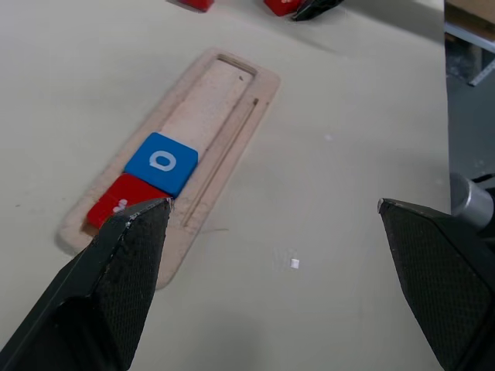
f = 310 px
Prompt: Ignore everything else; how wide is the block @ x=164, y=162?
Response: 31mm.

